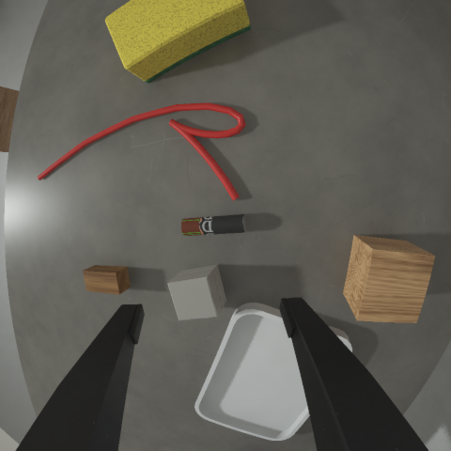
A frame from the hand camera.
How far is the tray seen at (256,377) from the fingertips, broken down into sideways, up-down and forward-back?
[A] 4.8 cm to the left; 15.0 cm up; 5.6 cm forward
[B] 4.8 cm to the left; 15.0 cm down; 5.6 cm forward
[C] 4.8 cm to the right; 15.0 cm down; 5.6 cm forward
[D] 4.8 cm to the right; 15.0 cm up; 5.6 cm forward
C

What is the distance that the fingertips are from the battery seen at (213,225)?
[A] 10.0 cm
[B] 5.4 cm
A

For the TCP to reach point (148,164), what translation is needed in the TCP frame?
[A] 5.1 cm to the right; 2.9 cm down; 14.4 cm forward
[B] 5.1 cm to the left; 2.9 cm up; 14.4 cm forward
[C] 5.1 cm to the left; 2.9 cm down; 14.4 cm forward
[D] 5.1 cm to the right; 2.9 cm up; 14.4 cm forward
B

After a 3 cm push forward along its pointing axis, is the end effector still shy of the cube seen at (197,293)?
[A] Yes
[B] No
A

Gripper vs the sponge seen at (172,32) in the camera picture: move up or move down to point straight at it?
[A] up
[B] down
A

How far does the cube seen at (197,293) sit to either side of the jaws? Use cm.
0.8 cm to the left

How far the fingers are from the block seen at (106,279)?
[A] 4.1 cm
[B] 15.6 cm
[C] 30.4 cm
[D] 8.0 cm
B

